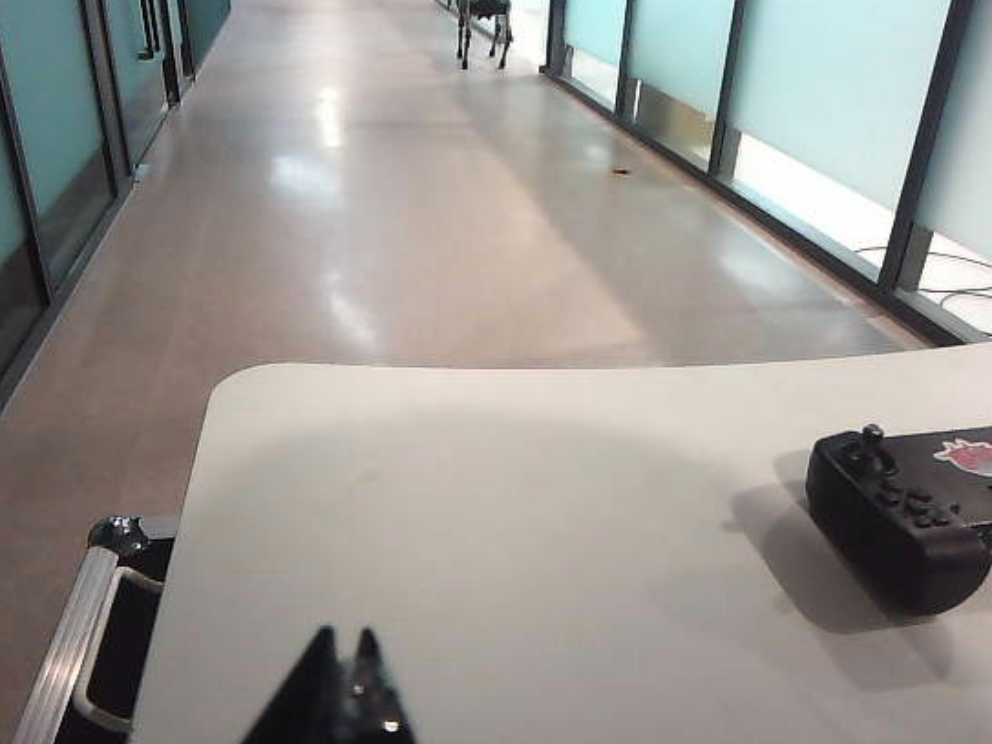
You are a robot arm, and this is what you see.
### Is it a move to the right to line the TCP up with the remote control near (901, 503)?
Yep.

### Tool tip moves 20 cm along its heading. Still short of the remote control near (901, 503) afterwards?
Yep.

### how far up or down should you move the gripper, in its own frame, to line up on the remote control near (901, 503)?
20.8 cm down.

